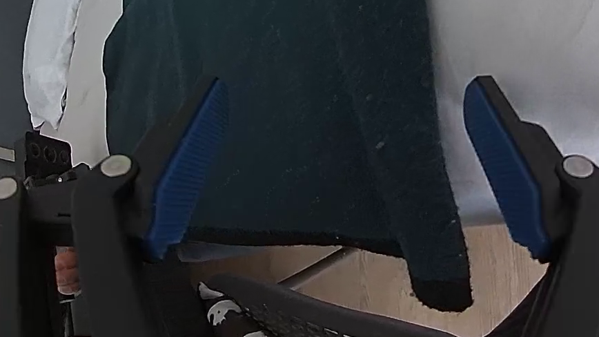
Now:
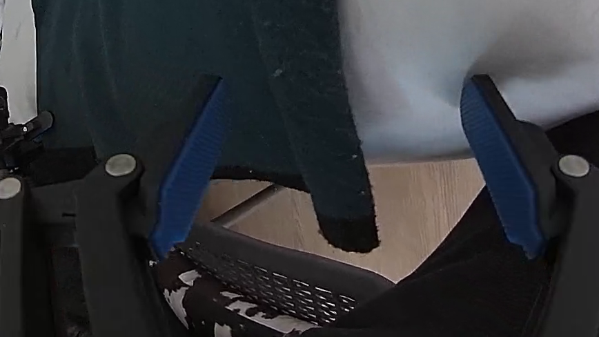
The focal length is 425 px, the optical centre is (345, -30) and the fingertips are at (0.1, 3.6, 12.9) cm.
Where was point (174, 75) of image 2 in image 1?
[260, 145]
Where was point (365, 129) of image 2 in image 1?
[461, 196]
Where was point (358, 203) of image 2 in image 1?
[453, 266]
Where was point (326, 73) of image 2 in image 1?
[427, 145]
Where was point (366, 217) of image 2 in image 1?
[461, 278]
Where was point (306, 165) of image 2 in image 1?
[404, 232]
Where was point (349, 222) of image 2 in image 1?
[443, 284]
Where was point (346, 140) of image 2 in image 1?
[444, 207]
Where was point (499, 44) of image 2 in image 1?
[587, 105]
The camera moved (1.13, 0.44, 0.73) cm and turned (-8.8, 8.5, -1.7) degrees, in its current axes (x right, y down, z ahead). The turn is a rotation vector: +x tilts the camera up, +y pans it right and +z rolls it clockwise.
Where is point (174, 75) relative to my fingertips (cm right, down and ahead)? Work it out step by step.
Match in image 1: (260, 145)
Lens distortion: too large to triangulate
Depth by eye ≈ 21.3 cm
Right of the camera ≈ -9.3 cm
Down from the camera ≈ 5.7 cm
Offset = (right, down, depth) - fingertips = (-9.3, 5.7, 21.3) - (0.1, 3.6, 12.9) = (-9.4, 2.1, 8.4) cm
Between the fingers? no
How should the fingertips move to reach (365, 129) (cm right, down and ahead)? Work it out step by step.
Match in image 1: (461, 196)
Lens distortion: too large to triangulate
Depth by eye ≈ 14.4 cm
Right of the camera ≈ 0.7 cm
Down from the camera ≈ 5.7 cm
Offset = (right, down, depth) - fingertips = (0.7, 5.7, 14.4) - (0.1, 3.6, 12.9) = (0.6, 2.1, 1.5) cm
Between the fingers? no
